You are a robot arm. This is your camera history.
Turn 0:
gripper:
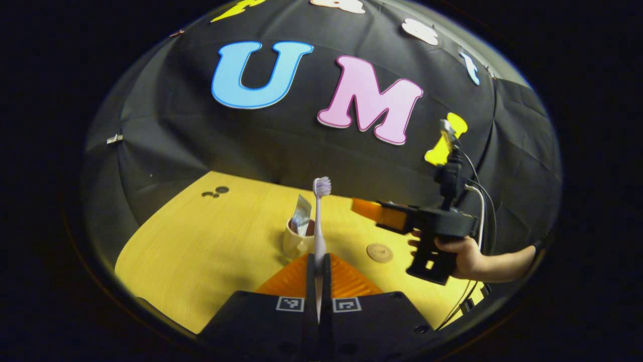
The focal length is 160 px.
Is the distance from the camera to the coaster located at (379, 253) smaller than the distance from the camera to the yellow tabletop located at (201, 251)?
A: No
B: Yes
A

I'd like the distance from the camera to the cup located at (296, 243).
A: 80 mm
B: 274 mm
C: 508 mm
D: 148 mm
B

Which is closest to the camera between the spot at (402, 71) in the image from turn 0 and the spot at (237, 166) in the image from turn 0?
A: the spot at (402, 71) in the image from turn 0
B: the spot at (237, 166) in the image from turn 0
A

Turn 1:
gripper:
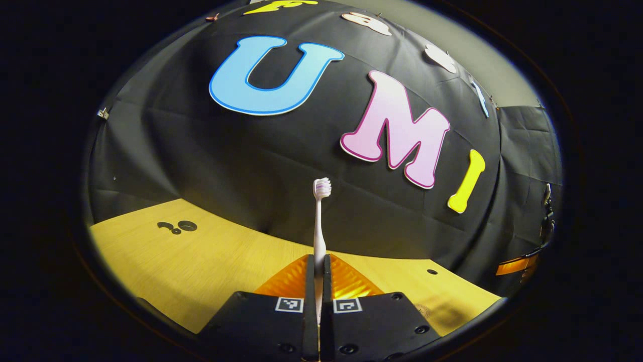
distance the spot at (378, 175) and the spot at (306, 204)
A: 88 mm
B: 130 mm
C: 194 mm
C

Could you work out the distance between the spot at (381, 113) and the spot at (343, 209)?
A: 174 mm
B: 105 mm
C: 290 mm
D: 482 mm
C

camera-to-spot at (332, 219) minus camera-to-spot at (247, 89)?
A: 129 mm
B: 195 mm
A

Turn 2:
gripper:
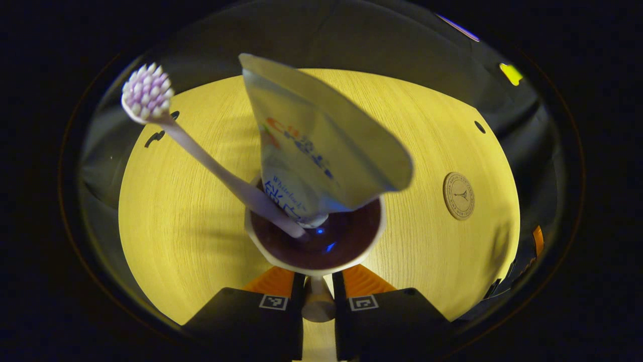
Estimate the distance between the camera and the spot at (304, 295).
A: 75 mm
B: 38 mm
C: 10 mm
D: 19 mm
A

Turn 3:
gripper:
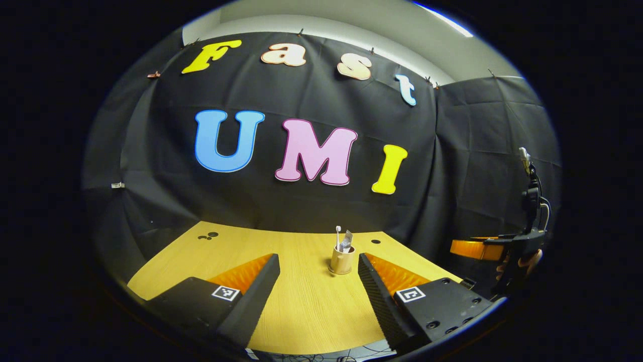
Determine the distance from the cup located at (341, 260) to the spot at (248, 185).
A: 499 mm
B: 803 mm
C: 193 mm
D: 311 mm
A

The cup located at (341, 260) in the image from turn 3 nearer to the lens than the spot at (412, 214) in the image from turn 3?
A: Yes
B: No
A

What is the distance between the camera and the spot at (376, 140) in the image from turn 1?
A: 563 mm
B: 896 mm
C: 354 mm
C

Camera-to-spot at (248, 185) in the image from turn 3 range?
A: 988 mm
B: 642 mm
B

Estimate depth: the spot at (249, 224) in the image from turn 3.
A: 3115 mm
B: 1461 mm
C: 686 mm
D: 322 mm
C

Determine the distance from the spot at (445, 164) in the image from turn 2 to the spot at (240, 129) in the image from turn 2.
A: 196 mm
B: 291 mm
B

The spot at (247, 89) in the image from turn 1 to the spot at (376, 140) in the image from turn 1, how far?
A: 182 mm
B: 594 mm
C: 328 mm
C

